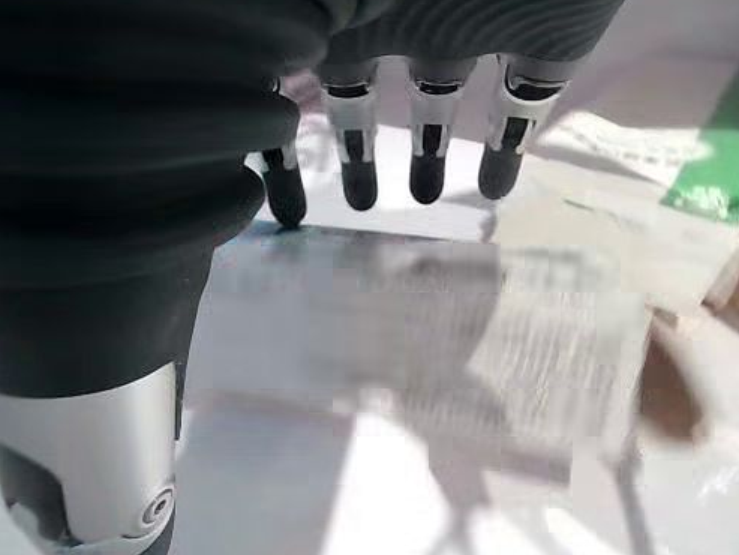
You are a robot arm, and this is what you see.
What is the distance between the camera and pixel (182, 29)?
Answer: 1.8in
quick q: pixel (77, 249) under 3in from the cam?
Answer: Yes
Is the gap between the camera and pixel (107, 245) smaller than 1.5in?
Answer: No
please estimate depth for pixel (117, 227)
Answer: 2.1in
Judging from the image, how far is pixel (107, 245) from pixel (182, 29)?
Answer: 0.9in
Estimate the distance from the camera to pixel (45, 213).
Answer: 2.0in
distance camera pixel (51, 252)
Answer: 2.0in
